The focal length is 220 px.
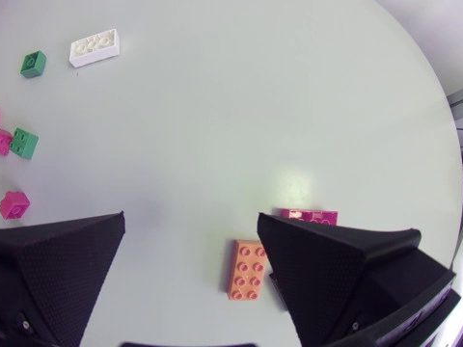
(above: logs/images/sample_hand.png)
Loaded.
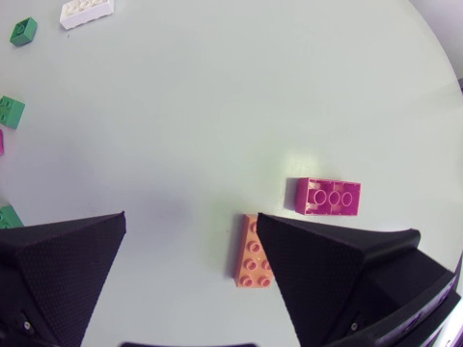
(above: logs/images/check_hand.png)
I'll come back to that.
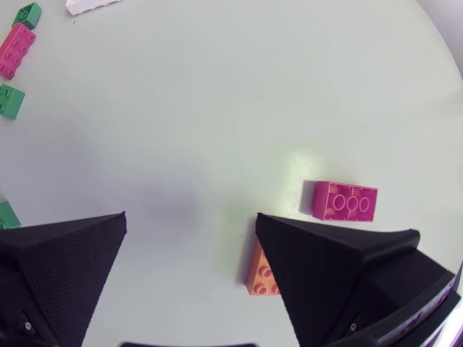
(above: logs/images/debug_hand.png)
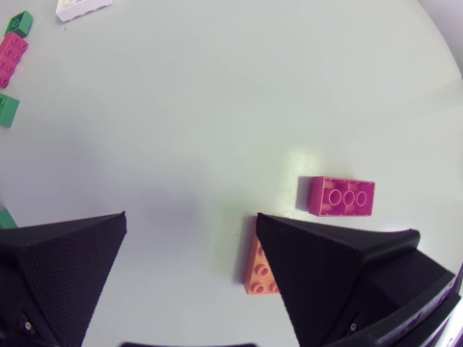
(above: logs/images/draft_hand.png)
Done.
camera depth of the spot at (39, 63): 14.4 cm
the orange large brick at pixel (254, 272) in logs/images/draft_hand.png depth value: 15.7 cm
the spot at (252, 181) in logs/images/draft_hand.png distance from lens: 17.6 cm
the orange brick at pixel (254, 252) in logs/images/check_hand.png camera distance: 17.0 cm
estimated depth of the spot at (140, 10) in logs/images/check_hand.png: 17.7 cm
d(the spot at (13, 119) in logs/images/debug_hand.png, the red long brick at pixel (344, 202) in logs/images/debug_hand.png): 32.9 cm
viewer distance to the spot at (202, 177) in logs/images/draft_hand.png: 17.0 cm
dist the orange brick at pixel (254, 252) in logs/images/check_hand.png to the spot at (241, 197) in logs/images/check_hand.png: 4.9 cm
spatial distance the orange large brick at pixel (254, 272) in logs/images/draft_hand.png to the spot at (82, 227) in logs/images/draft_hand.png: 12.9 cm
